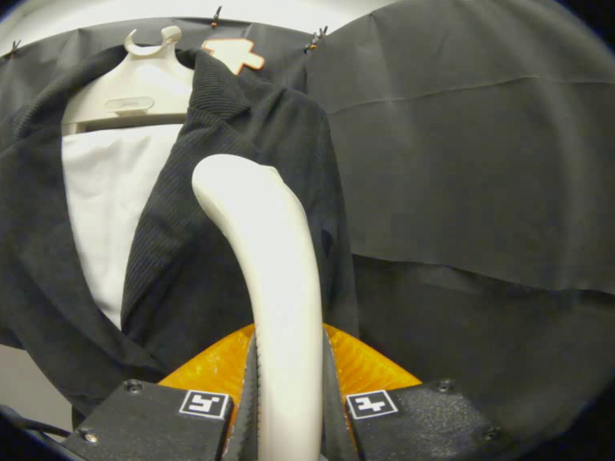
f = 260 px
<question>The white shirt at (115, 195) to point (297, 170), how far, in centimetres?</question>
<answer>about 15.5cm</answer>
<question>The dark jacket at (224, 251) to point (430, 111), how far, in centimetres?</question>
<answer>about 45.4cm</answer>
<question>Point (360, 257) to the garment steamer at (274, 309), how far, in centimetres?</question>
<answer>about 52.1cm</answer>
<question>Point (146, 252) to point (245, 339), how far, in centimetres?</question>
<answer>about 9.9cm</answer>
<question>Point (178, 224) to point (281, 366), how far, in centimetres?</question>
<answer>about 12.6cm</answer>
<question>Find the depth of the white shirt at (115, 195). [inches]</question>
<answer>about 6.3in</answer>
